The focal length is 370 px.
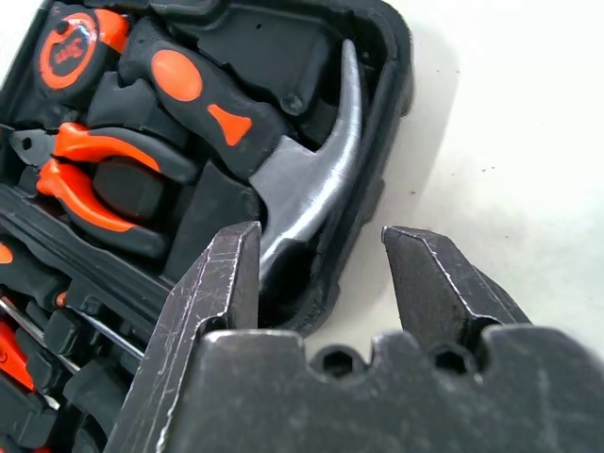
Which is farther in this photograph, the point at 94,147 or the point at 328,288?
the point at 94,147

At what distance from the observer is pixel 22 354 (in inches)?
7.37

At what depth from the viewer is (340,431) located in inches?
1.79

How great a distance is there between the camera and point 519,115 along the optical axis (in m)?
0.14

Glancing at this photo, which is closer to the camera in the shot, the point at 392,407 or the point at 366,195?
the point at 392,407

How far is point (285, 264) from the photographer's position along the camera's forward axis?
13.5 cm

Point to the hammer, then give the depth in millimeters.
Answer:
(283, 161), 140 millimeters

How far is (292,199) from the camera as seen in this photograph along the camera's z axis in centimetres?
13.5

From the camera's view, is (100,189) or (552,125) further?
(100,189)

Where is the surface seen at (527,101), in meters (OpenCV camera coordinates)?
(0.083, -0.044, 0.135)

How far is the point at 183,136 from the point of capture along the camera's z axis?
170 millimetres

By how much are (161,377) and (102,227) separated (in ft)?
0.43

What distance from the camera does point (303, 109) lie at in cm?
14.1

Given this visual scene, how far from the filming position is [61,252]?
0.18 m

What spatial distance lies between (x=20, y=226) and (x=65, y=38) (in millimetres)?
105

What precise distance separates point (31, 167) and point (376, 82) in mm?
189

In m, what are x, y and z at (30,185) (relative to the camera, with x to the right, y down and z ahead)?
(-0.145, -0.021, 0.202)

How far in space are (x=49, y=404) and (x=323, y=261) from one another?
15.3 centimetres
